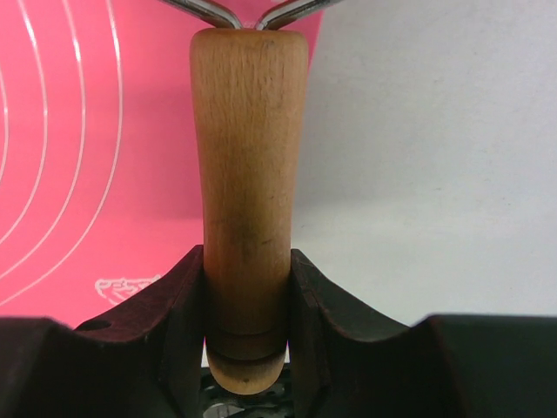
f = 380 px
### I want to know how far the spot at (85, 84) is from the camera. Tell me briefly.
From the viewpoint of this photo, the spot at (85, 84) is 12.0 cm away.

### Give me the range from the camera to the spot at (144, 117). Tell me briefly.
In this image, the depth of the spot at (144, 117) is roughly 13.2 cm.

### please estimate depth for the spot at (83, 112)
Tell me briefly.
The spot at (83, 112) sits 12.6 cm from the camera.

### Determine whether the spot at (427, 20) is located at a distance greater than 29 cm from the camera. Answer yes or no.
No.

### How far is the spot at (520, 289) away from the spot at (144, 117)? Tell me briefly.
Going straight from the spot at (520, 289) to the spot at (144, 117) covers 25.9 cm.

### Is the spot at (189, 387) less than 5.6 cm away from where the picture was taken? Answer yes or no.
No.

